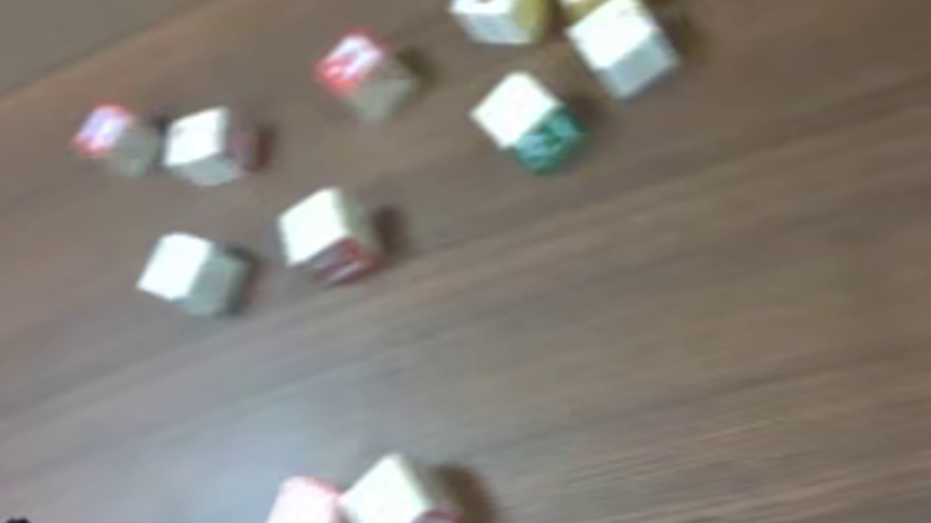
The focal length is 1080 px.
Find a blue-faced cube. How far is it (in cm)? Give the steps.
Position in the image: (521, 114)
Edge pixels: (493, 89), (566, 161)
Size in the image = sqrt((566 - 493)^2 + (161 - 89)^2) = 103 px
Physical size ≈ 4.7 cm
Distance = focal length * physical size / size in the image = 1080 * 4.7 / 103 = 49.3 cm
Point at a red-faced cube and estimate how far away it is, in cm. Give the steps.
Position in the image: (329, 243)
Edge pixels: (286, 260), (369, 219)
Size in the image = sqrt((369 - 286)^2 + (260 - 219)^2) = 93 px
Physical size ≈ 4.3 cm
Distance = focal length * physical size / size in the image = 1080 * 4.3 / 93 = 49.9 cm
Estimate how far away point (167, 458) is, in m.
0.527
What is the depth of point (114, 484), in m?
0.535
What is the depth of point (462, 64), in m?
0.554
